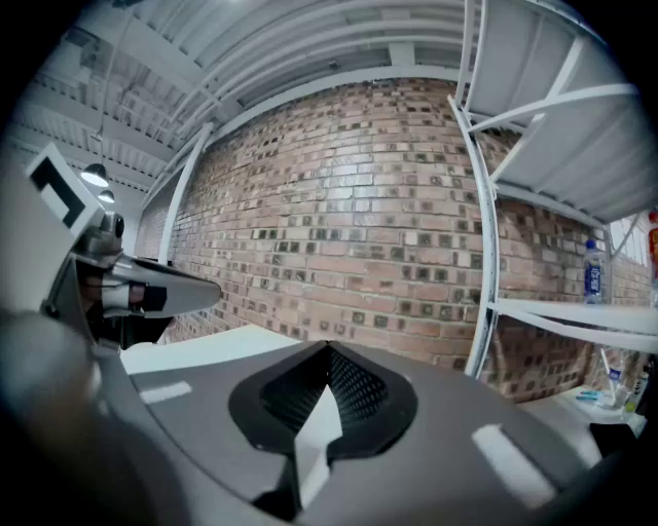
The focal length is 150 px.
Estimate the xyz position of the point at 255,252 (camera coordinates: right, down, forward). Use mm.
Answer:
(-378, -51, 736)

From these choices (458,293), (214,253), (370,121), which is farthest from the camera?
(214,253)

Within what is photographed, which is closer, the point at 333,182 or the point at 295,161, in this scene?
the point at 333,182

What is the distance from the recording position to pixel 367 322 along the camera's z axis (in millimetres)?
519

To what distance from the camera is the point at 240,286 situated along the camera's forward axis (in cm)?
74.7

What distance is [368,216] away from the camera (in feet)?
1.869

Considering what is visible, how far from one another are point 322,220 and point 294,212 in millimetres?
153

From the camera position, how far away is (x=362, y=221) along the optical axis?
57.5 cm

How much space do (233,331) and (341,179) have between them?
0.801 metres

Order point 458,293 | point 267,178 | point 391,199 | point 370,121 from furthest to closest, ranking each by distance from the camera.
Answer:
point 267,178 → point 370,121 → point 391,199 → point 458,293

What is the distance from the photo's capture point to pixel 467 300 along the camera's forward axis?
417 millimetres

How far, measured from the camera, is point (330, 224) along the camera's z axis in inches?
24.28

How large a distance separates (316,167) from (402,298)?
0.689m

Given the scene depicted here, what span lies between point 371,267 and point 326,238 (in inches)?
8.33

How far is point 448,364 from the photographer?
403mm

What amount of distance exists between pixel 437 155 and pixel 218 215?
1303mm

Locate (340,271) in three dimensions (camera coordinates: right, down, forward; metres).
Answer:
(0.039, 0.035, 0.577)

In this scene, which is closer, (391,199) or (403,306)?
(403,306)

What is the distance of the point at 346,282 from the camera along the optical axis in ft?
1.849

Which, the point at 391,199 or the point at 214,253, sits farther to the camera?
the point at 214,253

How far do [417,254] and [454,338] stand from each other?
0.322 metres

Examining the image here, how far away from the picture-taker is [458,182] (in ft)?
1.535

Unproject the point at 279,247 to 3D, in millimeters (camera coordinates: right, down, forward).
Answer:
(-235, -70, 688)
